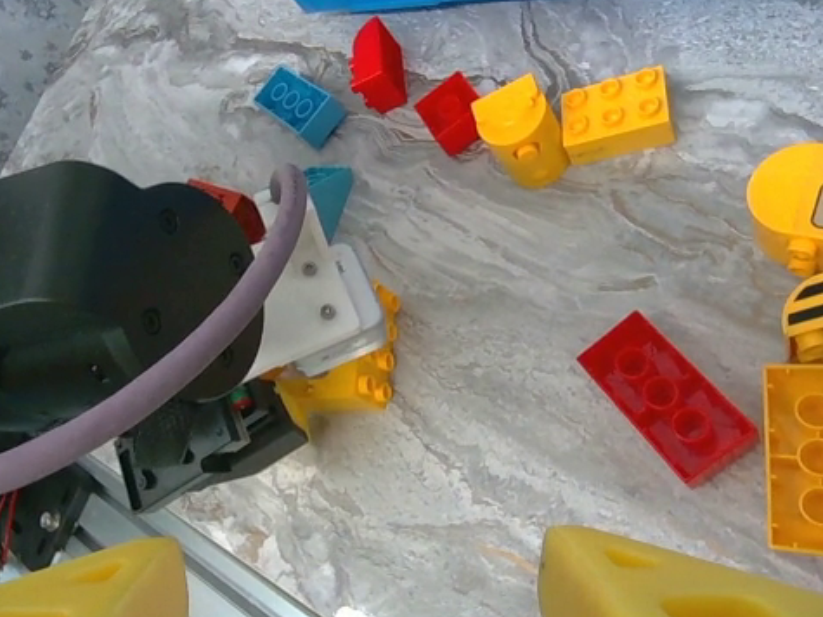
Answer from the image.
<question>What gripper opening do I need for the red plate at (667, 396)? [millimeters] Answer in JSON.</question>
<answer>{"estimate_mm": 32}</answer>
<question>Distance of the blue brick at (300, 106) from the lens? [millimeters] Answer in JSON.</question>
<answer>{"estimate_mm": 437}</answer>
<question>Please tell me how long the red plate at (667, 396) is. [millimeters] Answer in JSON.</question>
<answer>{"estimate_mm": 65}</answer>
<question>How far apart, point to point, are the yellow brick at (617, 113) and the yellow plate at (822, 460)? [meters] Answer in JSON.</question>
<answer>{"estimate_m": 0.171}</answer>
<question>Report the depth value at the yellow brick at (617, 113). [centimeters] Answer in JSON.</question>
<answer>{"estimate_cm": 31.3}</answer>
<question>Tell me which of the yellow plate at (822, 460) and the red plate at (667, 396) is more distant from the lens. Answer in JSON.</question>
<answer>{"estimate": "red plate"}</answer>
